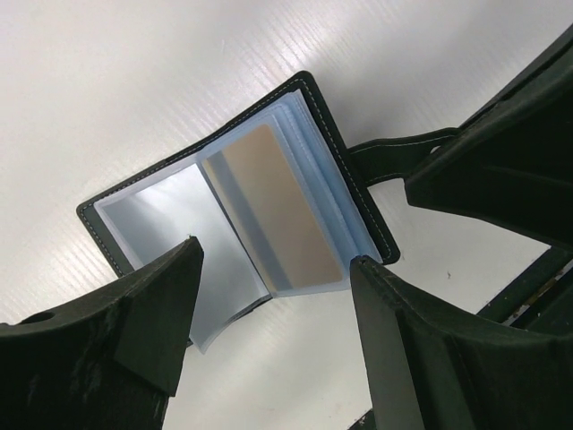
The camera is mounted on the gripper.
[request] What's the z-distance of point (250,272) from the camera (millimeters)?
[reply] Point (250,272) sits about 213 mm away.
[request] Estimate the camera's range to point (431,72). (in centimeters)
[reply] Looks like 21.3 cm.
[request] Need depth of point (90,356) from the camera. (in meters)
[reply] That's 0.071 m.
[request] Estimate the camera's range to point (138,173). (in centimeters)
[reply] About 20.1 cm.
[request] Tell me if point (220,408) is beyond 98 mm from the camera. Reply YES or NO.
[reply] YES
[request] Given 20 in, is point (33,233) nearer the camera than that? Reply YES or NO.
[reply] YES
